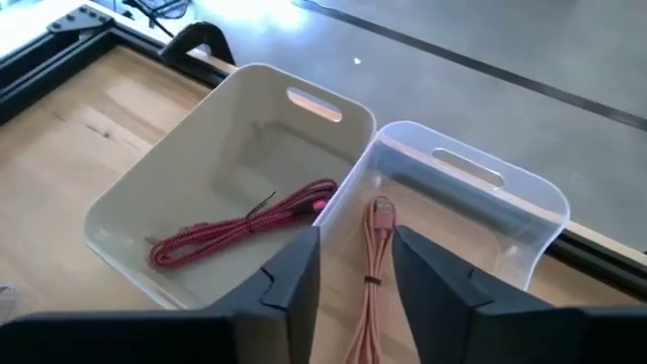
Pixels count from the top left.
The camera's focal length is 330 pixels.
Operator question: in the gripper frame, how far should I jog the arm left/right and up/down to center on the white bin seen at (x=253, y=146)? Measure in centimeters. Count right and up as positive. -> -9.0, -2.7
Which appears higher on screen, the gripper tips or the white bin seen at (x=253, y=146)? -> the white bin seen at (x=253, y=146)
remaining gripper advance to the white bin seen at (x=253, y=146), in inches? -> 9.2
